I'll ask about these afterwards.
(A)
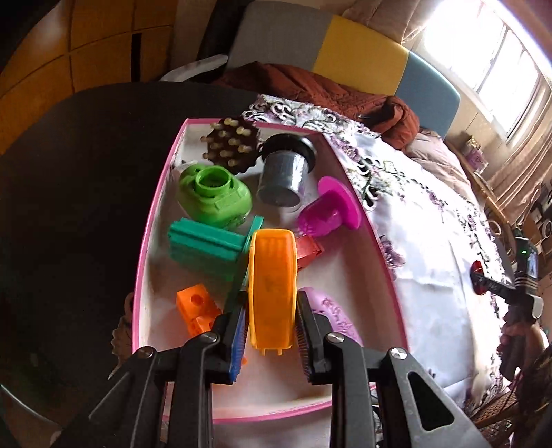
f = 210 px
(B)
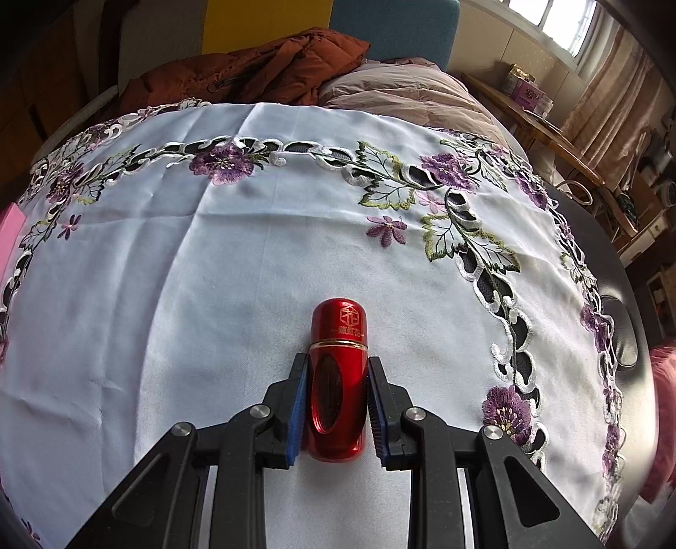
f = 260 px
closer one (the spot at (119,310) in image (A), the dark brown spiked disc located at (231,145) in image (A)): The spot at (119,310) in image (A).
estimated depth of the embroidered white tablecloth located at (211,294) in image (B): 0.130 m.
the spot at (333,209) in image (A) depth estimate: 0.173 m.
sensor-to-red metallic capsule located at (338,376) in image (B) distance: 0.102 m.
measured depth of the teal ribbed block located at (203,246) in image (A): 0.131 m.
